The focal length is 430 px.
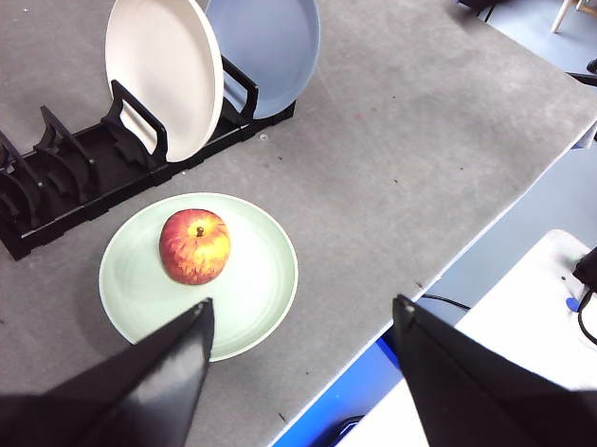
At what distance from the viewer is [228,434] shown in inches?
15.35

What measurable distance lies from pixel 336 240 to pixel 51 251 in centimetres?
31.7

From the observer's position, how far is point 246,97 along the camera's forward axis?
0.60 meters

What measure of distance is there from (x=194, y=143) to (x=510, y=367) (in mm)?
456

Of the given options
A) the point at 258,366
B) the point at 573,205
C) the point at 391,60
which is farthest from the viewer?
the point at 573,205

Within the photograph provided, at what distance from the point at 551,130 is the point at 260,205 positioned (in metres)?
0.52

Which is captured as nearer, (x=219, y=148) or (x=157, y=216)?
(x=157, y=216)

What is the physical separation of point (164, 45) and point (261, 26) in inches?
5.70

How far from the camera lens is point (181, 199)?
1.630ft

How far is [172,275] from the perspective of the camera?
447mm

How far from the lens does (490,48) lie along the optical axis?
0.83m

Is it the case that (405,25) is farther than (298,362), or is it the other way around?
(405,25)

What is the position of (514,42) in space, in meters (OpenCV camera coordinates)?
(0.431, -0.363, 0.859)

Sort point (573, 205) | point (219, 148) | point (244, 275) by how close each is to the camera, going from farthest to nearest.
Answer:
point (573, 205), point (219, 148), point (244, 275)

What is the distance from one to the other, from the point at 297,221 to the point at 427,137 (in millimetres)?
269

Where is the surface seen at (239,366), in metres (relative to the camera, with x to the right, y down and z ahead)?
(-0.058, 0.141, 0.425)

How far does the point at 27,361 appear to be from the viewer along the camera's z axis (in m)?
0.40

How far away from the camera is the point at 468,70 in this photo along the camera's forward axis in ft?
2.55

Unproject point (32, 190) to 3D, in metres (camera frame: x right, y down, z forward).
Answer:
(-0.288, -0.036, 0.473)

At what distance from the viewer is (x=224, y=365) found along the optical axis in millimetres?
424

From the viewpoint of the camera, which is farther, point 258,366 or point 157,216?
point 157,216

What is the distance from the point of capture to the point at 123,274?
45.2 cm

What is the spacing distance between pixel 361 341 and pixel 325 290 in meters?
0.07
